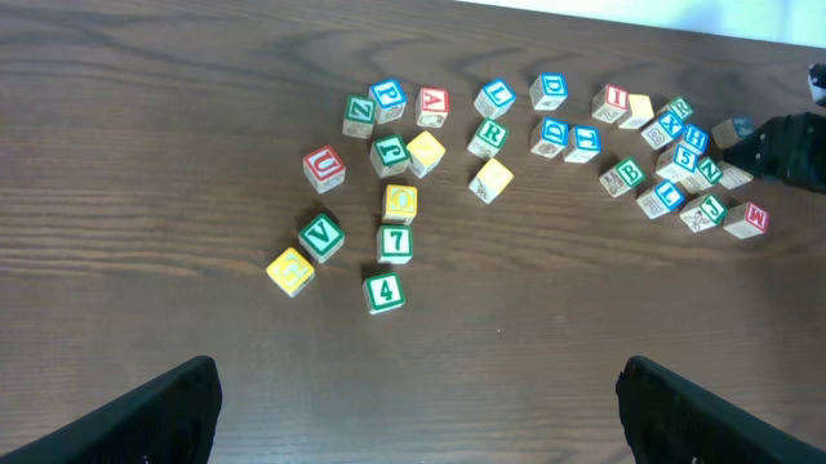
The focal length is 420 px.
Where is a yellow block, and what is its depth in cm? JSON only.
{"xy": [400, 193], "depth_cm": 40.6}
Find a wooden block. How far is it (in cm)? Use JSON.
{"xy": [291, 271], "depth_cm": 36.3}
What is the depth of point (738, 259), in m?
0.511
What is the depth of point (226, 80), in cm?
43.6
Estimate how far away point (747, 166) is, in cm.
46.7
